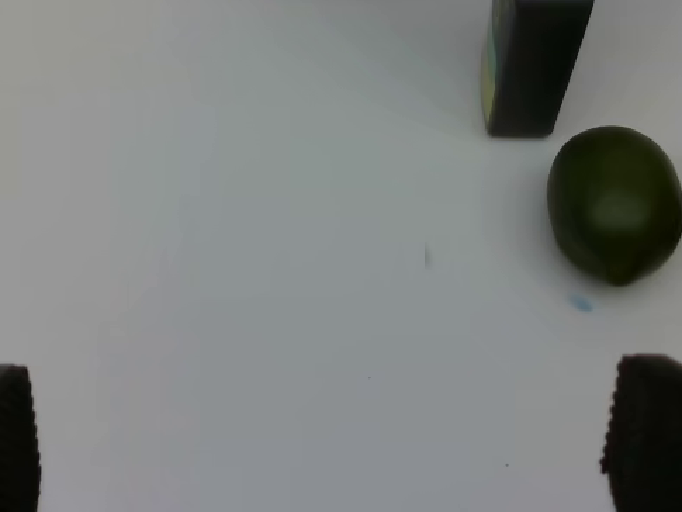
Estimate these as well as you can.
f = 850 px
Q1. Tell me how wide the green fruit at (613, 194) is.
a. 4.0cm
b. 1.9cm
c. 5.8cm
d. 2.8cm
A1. c

